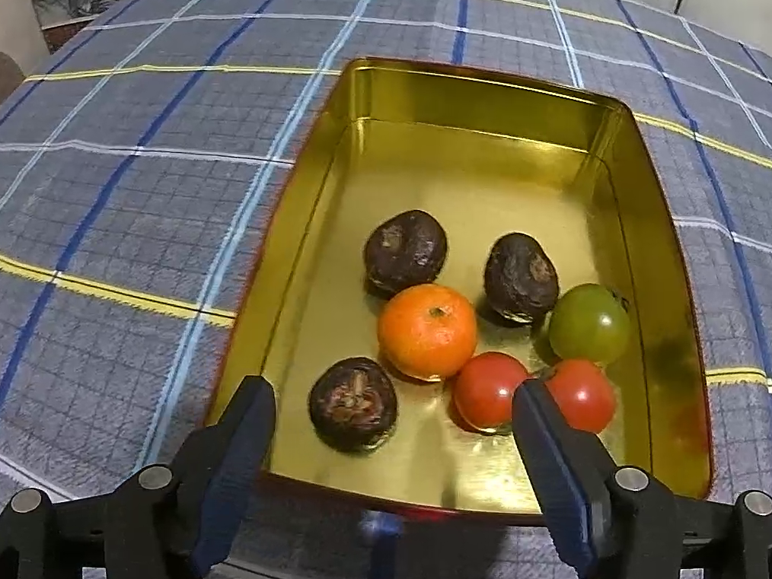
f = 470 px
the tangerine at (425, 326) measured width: 0.039 m
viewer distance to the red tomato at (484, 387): 0.168 m
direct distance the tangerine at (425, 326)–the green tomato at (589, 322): 0.070 m
